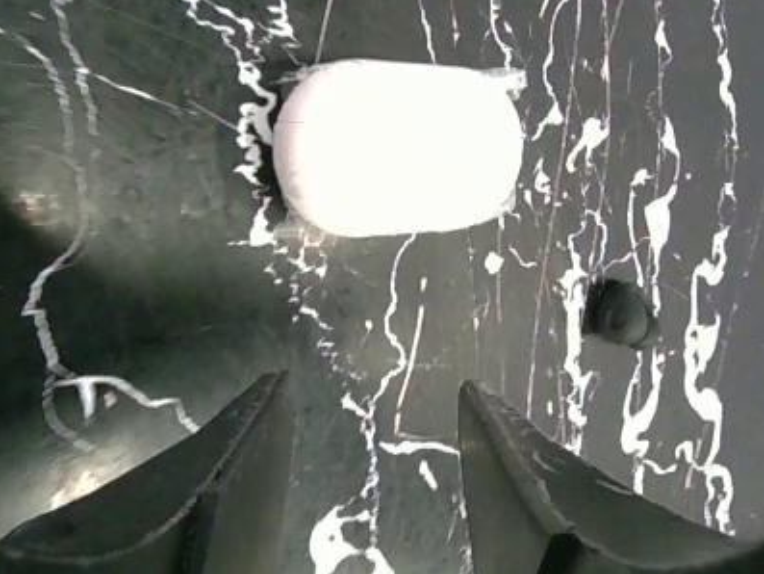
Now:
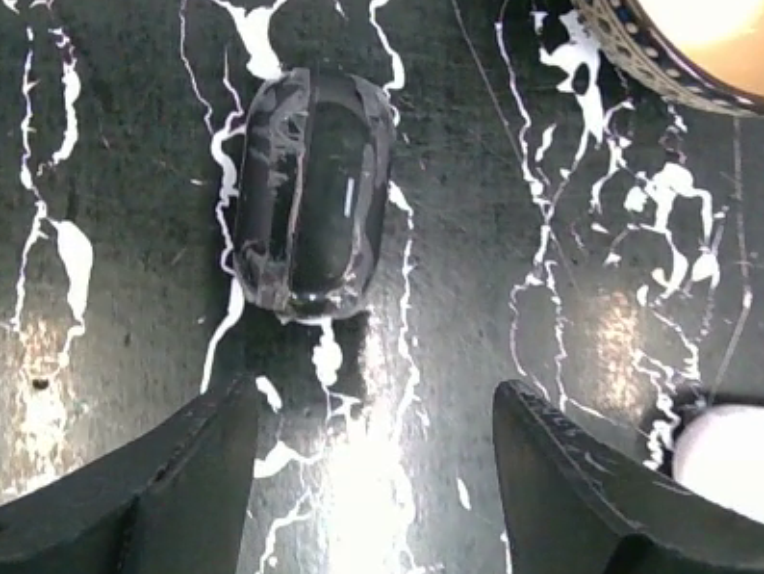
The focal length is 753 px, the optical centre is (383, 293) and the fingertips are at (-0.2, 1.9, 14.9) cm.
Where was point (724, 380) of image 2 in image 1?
[329, 35]
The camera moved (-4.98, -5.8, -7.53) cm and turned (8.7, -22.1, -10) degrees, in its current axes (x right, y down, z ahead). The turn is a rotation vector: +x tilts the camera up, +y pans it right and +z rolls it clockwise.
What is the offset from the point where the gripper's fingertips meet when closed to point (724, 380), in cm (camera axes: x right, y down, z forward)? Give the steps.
In image 1: (329, 35)
Lens distortion: small
With the camera's turn undone = (329, 35) rotated by (-8.7, 22.1, 10) degrees = (661, 167)
Parallax in y = 167 - 380 = -213 px
Pixels from centre = 167 - 293 = -126 px
Depth = (focal length * move down - pixels from centre * move ahead) / parallax = (753 * (-5.8) - (-126) * (-7.53)) / (-213) = (-4367.4 - 948.78) / (-213) = -5316.18 / (-213) = 25.0 cm
Right of the camera = (x - centre x) * depth / focal length = (724 - 383) * 25.0 / 753 = 11.3 cm
Down from the camera = (y - centre y) * depth / focal length = (380 - 293) * 25.0 / 753 = 2.9 cm
Offset = (right, down, depth) - fingertips = (11.3, 2.9, 25.0) - (-0.2, 1.9, 14.9) = (11.5, 1.0, 10.1) cm
Between the fingers? no
